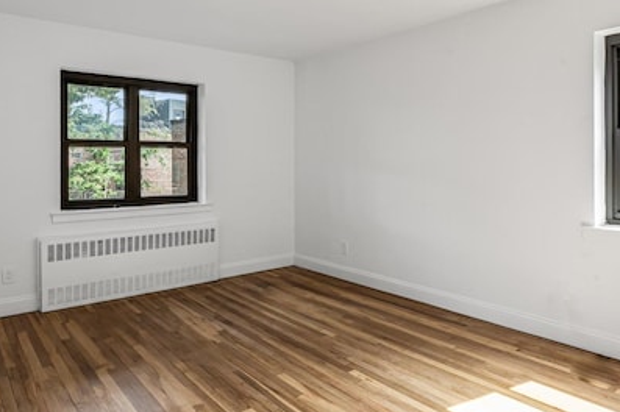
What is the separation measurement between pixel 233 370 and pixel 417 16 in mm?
3216

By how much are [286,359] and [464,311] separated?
5.65ft

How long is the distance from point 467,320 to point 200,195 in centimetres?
314

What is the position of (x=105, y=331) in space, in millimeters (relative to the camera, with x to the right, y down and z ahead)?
(-1611, 981, 3912)

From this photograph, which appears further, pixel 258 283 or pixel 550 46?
pixel 258 283

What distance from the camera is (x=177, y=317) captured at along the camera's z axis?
13.9 ft

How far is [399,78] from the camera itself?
4.61 metres

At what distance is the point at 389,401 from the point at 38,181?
11.8 feet

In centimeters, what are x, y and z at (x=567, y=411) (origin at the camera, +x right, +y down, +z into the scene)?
(139, 110, 257)

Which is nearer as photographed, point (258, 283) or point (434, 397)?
point (434, 397)

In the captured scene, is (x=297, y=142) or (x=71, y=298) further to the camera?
(x=297, y=142)

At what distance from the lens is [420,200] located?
4469 millimetres

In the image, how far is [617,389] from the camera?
278cm

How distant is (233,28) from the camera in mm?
4487

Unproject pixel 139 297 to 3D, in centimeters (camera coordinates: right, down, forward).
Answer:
(-168, 89, 485)

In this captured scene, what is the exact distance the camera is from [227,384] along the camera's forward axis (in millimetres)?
2979

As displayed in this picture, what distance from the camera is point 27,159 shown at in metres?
4.33

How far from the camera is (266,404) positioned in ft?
8.94

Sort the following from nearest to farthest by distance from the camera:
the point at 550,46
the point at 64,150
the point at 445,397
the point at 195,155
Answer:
the point at 445,397 < the point at 550,46 < the point at 64,150 < the point at 195,155

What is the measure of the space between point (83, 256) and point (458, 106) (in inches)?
146

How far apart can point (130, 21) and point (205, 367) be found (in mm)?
3083

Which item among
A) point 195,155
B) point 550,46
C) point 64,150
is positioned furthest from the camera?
point 195,155

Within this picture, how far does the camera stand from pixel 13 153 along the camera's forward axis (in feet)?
14.0
